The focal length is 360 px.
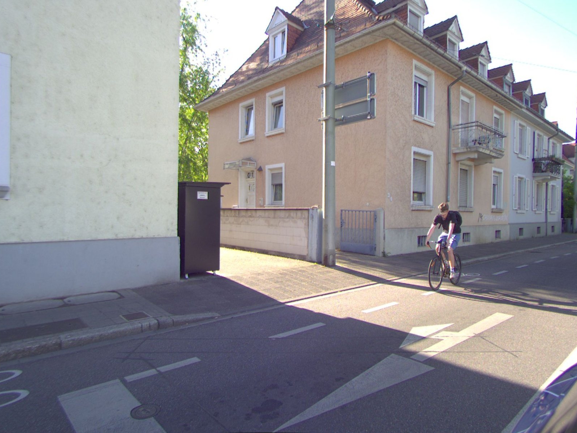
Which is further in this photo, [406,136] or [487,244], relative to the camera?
[487,244]

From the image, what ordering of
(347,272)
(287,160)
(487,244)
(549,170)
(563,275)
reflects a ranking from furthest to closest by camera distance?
(549,170) > (487,244) > (287,160) > (563,275) > (347,272)

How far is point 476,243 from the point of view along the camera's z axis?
17.3 metres

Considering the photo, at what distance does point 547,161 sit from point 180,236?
28.1 meters

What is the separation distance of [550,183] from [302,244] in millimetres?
24772

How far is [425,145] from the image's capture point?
14.0m

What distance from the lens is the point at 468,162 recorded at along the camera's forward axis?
56.8ft

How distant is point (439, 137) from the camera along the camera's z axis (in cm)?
1484

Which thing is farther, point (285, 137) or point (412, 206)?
point (285, 137)

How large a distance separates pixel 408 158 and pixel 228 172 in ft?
31.9

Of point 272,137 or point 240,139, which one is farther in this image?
point 240,139

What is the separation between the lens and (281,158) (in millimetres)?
16112

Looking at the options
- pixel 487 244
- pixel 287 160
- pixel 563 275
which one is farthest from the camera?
pixel 487 244

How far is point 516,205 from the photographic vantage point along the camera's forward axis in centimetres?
2167

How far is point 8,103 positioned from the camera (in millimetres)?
5141

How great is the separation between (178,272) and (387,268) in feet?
18.1

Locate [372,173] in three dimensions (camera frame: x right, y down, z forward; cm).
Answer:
(292, -147, 1274)

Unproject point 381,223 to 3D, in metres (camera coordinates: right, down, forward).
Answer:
(3.10, 0.23, 12.21)

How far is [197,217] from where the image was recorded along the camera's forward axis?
7404 millimetres

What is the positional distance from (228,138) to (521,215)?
17972 mm

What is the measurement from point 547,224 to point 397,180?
1975cm

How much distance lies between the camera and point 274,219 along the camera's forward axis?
11.3 meters

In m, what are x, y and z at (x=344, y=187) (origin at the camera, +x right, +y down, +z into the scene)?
(2.08, -1.04, 13.60)
